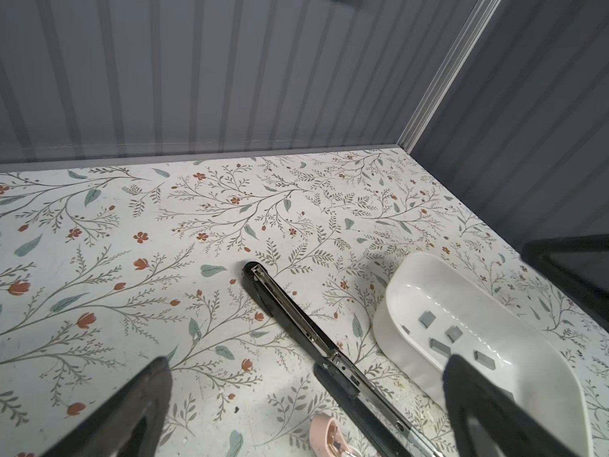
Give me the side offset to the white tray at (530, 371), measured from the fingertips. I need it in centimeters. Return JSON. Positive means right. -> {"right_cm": 31.3}
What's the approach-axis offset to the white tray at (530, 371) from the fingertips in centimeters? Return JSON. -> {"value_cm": 18.3}
